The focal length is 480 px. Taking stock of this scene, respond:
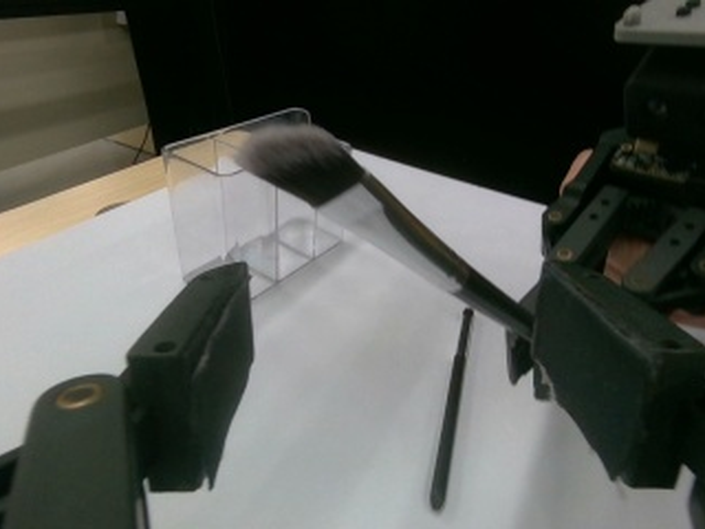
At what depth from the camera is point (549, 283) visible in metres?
0.095

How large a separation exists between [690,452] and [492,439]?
203mm

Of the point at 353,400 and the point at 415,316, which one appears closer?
the point at 353,400

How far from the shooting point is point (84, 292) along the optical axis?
0.328 metres

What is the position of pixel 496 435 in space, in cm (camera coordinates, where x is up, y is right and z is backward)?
(-9.3, 7.8, -26.0)

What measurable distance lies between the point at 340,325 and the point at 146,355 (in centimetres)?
25.8

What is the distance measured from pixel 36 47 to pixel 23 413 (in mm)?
1416

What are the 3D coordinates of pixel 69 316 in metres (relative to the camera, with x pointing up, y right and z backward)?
(-0.034, -0.184, -0.307)

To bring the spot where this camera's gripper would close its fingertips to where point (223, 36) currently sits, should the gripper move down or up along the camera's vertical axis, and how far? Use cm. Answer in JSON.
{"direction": "up", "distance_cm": 57.3}

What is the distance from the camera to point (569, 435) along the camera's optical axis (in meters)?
0.263

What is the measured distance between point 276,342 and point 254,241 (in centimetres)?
6.8

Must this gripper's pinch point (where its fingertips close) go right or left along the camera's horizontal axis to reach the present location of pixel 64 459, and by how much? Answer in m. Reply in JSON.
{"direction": "left", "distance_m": 0.041}

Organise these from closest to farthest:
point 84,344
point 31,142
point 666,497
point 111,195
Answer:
point 666,497 → point 84,344 → point 111,195 → point 31,142

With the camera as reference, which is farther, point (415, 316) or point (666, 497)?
point (415, 316)

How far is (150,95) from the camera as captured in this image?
4.132 feet

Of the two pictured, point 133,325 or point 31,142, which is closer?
point 133,325

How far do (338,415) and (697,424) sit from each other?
0.212 m

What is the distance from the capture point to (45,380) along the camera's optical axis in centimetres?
26.4

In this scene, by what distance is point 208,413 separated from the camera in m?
0.074

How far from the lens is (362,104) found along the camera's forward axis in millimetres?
1014

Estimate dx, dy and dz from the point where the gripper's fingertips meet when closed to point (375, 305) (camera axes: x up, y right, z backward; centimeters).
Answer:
(-2.1, 0.8, -22.8)

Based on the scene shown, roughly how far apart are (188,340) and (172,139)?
1.400m

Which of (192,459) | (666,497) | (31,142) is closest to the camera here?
(192,459)

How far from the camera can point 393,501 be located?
22.4cm

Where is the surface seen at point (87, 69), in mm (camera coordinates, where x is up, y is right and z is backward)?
(586, -798, -1421)

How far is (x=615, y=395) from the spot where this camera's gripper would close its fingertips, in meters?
0.053

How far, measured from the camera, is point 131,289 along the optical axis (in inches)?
13.14
